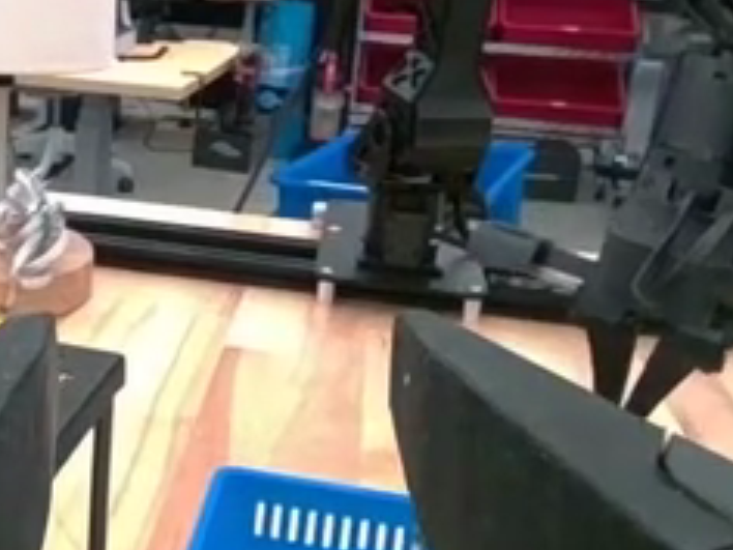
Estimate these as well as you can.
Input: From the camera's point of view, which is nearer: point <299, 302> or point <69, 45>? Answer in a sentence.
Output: Of point <299, 302> and point <69, 45>, the shallower in depth is point <69, 45>.
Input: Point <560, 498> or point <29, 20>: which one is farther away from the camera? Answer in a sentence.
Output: Seen from the camera, of point <560, 498> and point <29, 20> the further one is point <29, 20>.
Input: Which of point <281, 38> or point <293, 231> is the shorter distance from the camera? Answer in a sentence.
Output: Between point <281, 38> and point <293, 231>, the lens is nearest to point <293, 231>.
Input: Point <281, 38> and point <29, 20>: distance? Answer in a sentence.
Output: The 3D distance between point <281, 38> and point <29, 20> comes to 294 centimetres.
